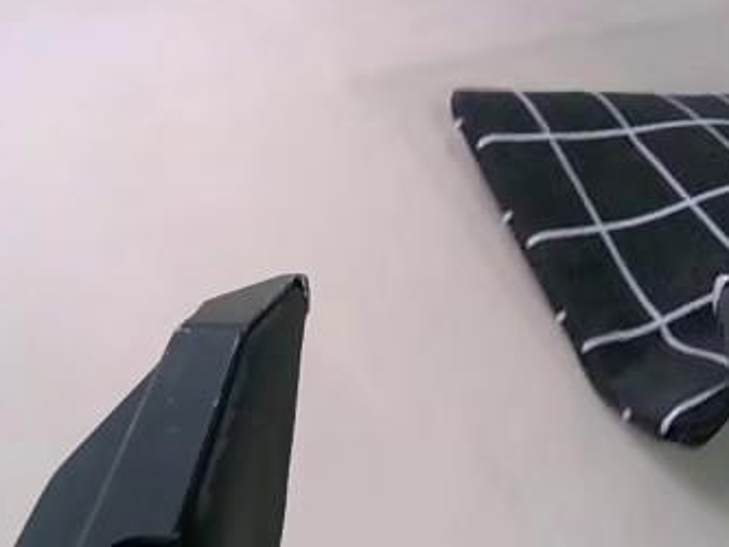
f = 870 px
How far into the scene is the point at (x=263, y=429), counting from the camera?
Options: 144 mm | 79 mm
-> 79 mm
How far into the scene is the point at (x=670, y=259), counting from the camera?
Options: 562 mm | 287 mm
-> 287 mm
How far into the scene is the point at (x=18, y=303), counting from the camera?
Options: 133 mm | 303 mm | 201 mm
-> 201 mm
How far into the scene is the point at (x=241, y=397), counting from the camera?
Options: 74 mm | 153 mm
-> 74 mm
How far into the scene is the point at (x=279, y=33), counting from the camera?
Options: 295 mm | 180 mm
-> 295 mm
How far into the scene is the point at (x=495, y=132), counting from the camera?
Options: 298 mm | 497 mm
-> 298 mm
